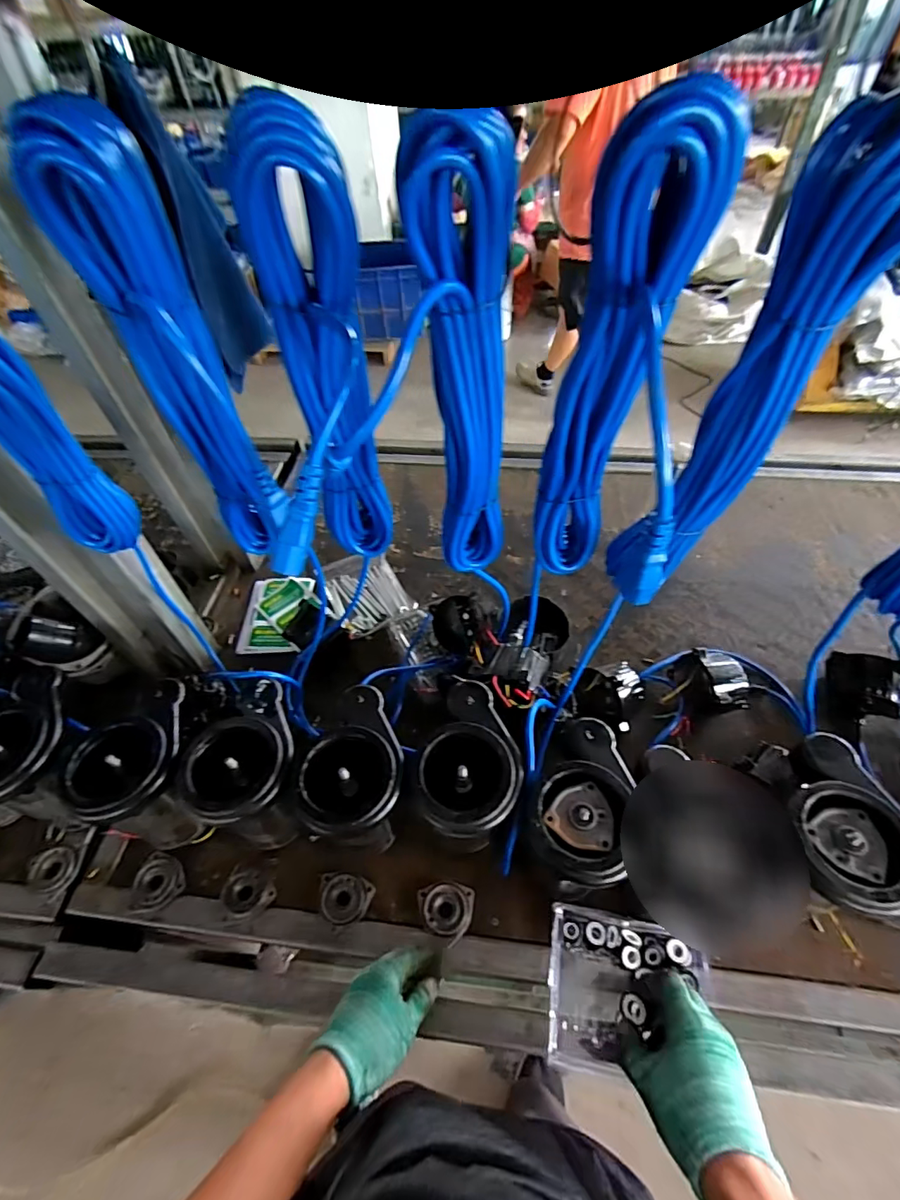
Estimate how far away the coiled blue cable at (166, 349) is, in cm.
37.4
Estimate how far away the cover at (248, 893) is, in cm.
62.5
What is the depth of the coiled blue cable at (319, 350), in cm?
37.4
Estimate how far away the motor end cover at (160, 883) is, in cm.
63.9
